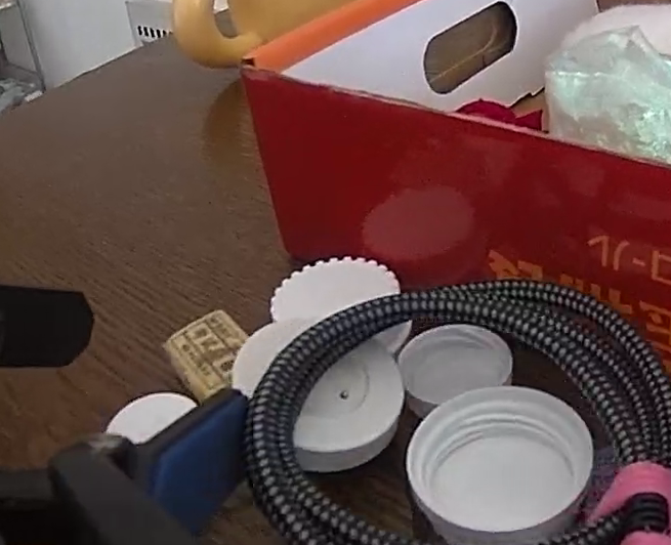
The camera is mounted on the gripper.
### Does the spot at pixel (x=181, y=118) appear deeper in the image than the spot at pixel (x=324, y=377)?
yes

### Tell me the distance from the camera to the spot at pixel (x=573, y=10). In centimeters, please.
about 34.9 centimeters

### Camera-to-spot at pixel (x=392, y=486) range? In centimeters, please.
about 17.0 centimeters

